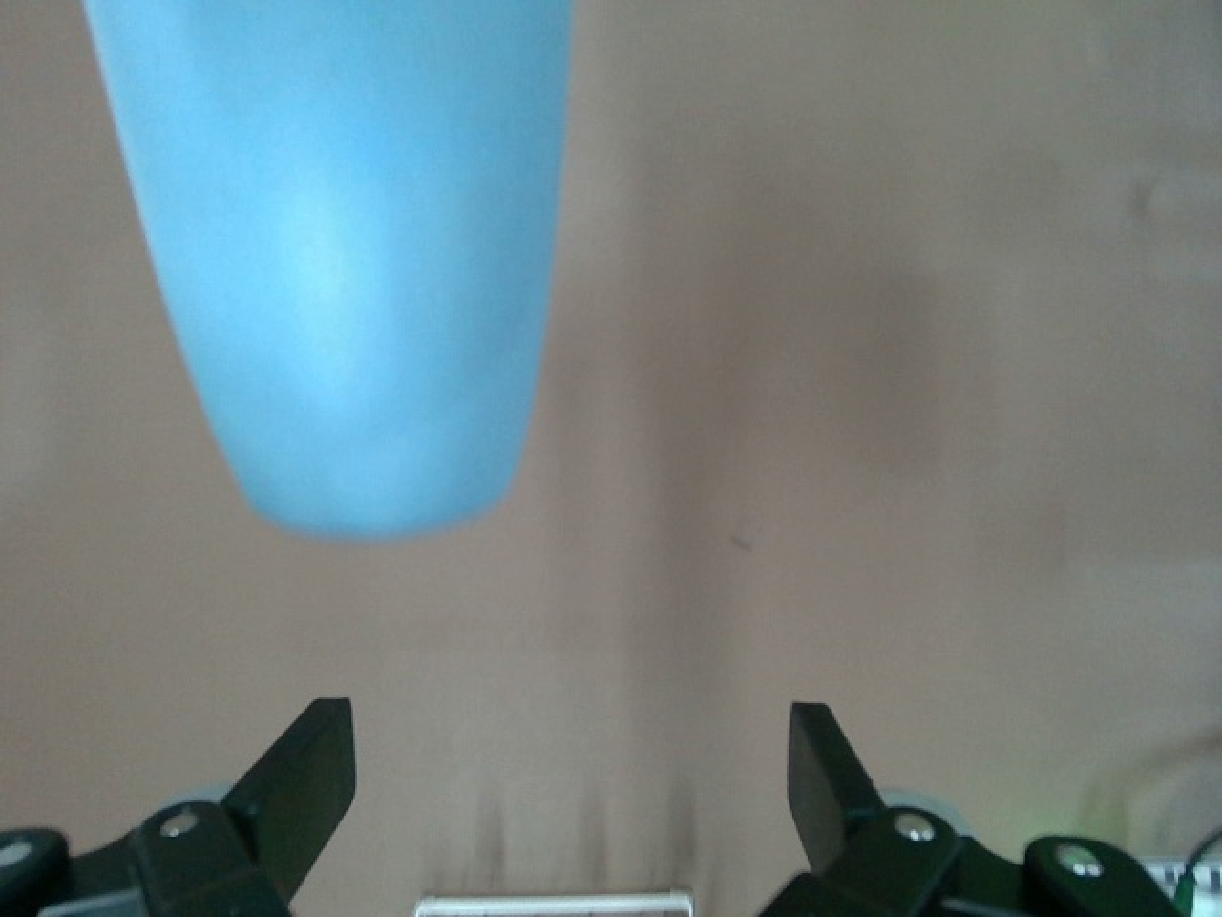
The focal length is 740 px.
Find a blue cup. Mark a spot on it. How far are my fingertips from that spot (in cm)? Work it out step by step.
Where the fingertips would meet: at (570, 746), depth ~ 16.4 cm
Blue cup: at (340, 161), depth ~ 15.6 cm
Forward = object depth - fingertip depth = 15.6 - 16.4 = -0.8 cm
Right of the fingertips ~ -4.8 cm
Down from the fingertips ~ -12.7 cm
Total distance = sqrt(forward**2 + right**2 + down**2) = sqrt((-0.8)**2 + (-4.8)**2 + (-12.7)**2) = 13.6 cm
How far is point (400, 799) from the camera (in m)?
0.61
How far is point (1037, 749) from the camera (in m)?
0.63
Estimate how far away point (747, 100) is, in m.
0.61
